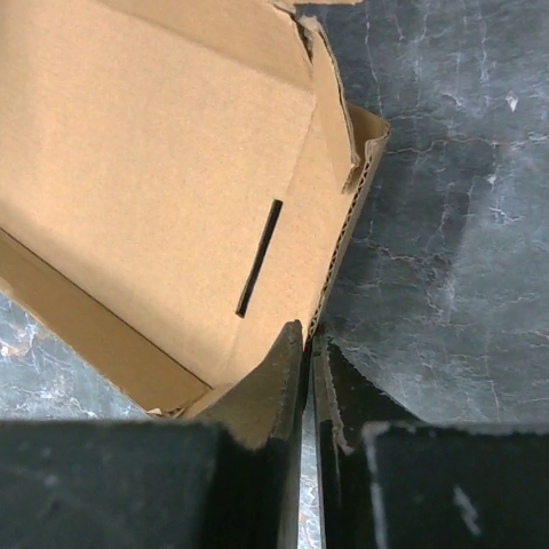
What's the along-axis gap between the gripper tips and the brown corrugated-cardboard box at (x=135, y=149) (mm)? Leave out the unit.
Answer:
90
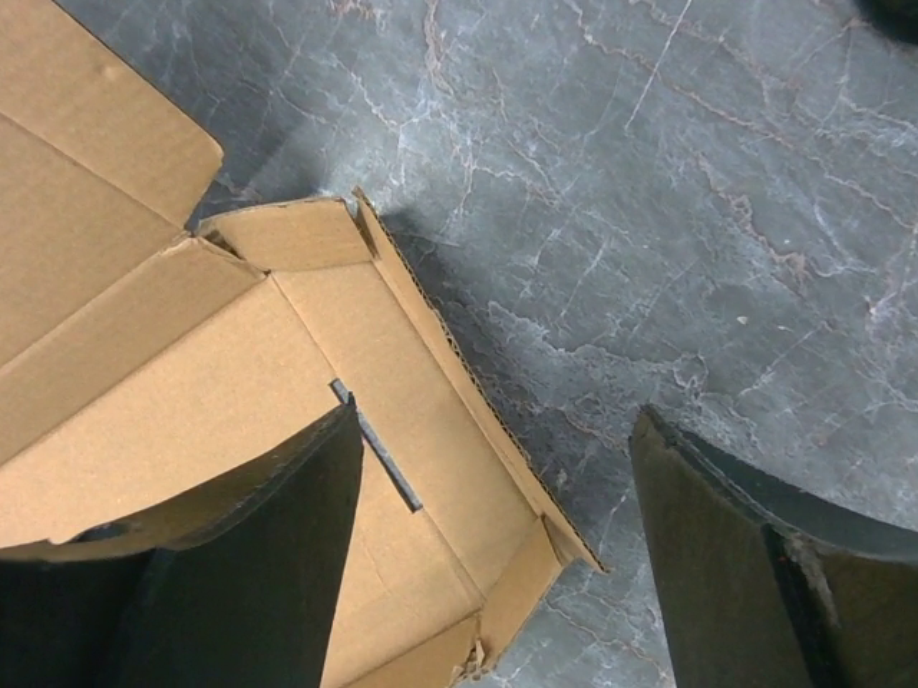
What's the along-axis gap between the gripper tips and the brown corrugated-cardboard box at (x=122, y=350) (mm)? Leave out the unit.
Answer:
41
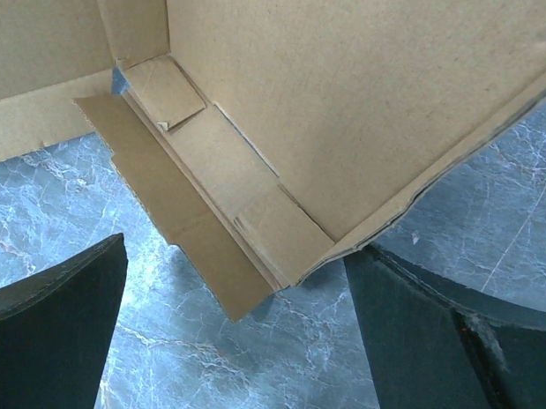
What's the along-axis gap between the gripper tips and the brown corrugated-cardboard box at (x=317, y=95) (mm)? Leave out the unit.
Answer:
15
